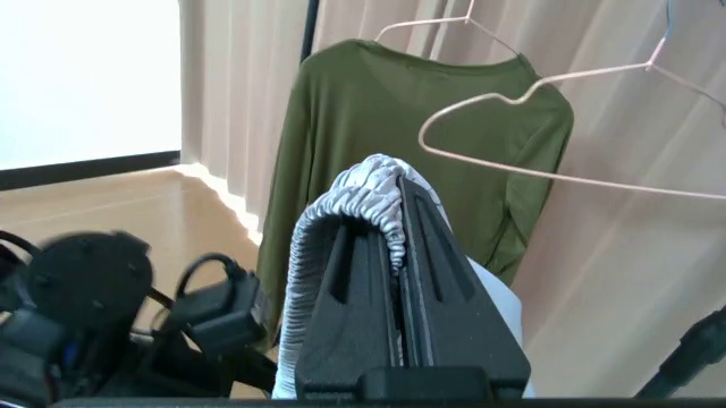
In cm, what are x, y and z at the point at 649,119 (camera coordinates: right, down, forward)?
(46.1, -13.5, 57.8)

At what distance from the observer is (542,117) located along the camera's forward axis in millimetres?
589

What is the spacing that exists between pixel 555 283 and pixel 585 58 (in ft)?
1.434

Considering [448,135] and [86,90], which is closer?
[448,135]

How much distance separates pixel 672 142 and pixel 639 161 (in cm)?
5.1

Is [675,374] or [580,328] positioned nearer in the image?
[675,374]

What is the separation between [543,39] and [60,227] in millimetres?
1612

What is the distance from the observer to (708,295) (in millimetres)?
600

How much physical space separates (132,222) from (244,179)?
0.484 meters

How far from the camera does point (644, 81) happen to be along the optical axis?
567 mm

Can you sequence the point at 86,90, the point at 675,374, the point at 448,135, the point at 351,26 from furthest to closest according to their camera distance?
1. the point at 86,90
2. the point at 351,26
3. the point at 448,135
4. the point at 675,374

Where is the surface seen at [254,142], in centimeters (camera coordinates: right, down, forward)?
(-35.0, -20.3, 120.9)

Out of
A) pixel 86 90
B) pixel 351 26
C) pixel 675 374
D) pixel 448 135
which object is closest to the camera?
pixel 675 374

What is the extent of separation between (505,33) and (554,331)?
0.622 m

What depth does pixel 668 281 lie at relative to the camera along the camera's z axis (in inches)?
24.64

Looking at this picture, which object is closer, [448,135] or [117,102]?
[448,135]

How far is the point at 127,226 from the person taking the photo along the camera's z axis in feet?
4.524

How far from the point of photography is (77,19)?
1.442m

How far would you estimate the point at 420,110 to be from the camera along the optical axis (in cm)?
55.5

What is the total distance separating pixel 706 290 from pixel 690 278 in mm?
29

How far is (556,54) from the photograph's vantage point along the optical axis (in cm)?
61.8

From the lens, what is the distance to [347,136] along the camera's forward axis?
55.2 cm

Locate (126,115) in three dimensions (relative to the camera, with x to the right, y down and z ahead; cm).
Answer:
(-111.3, -42.3, 172.2)
